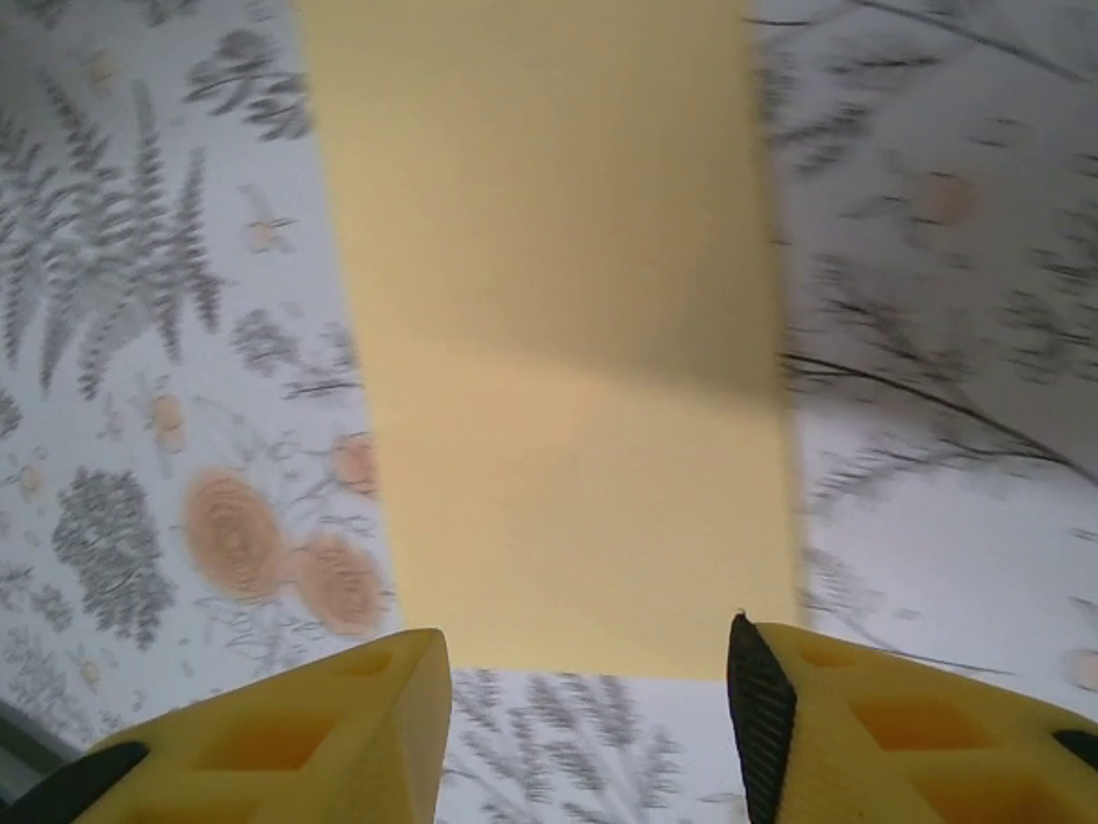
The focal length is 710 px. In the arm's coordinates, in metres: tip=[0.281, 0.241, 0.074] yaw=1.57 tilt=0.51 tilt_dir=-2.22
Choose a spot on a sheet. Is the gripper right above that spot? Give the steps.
Sheet: pixel (565, 354)
Where the gripper would land: (711, 516)
Error right in the picture ~ -0.033 m
Error up in the picture ~ 0.034 m
Picture right, in the arm's axes = (cos(yaw), sin(yaw)) = (cos(1.57), sin(1.57)) = (0.001, 1.000)
Picture up, in the arm's axes = (-sin(yaw), cos(yaw)) = (-1.000, 0.001)
Move = error right * picture right + error up * picture up = -0.033 * (0.001, 1.000) + 0.034 * (-1.000, 0.001) = (-0.034, -0.033) m
Goal = tip + move = (0.281, 0.241) + (-0.034, -0.033) = (0.247, 0.208) m
Length of the move = sqrt((-0.034)**2 + (-0.033)**2) = 0.047 m
Lined up (within 0.02 m)? 0.047 >= 0.02, so no
